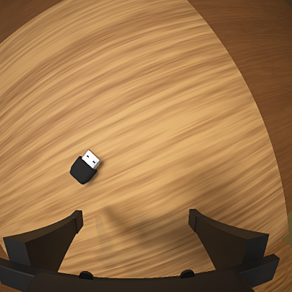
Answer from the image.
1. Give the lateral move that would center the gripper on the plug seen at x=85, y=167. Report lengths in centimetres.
4.7 centimetres to the left, roughly.
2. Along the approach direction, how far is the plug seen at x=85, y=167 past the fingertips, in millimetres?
Approximately 29 millimetres.
